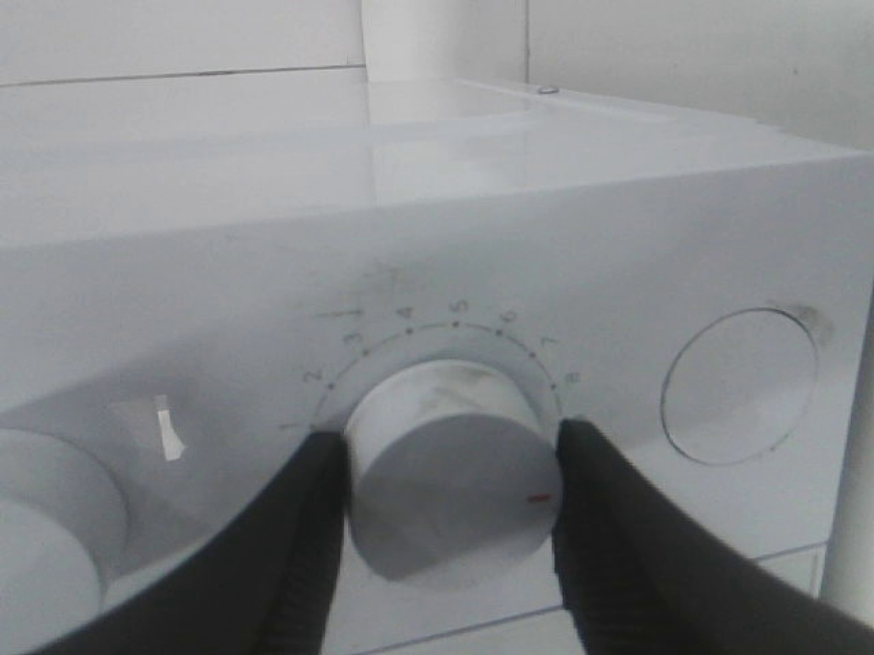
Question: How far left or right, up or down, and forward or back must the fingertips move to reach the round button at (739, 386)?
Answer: 6.0 cm to the right, 0.8 cm up, 1.8 cm forward

